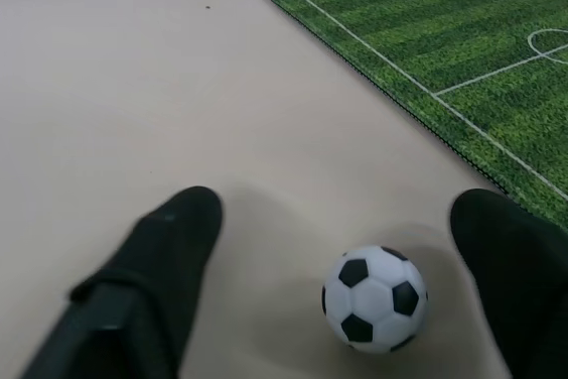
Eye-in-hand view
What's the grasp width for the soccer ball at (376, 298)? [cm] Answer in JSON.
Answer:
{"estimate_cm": 2.1}
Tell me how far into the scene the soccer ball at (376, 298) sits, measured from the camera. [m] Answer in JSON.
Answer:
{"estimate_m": 0.080}
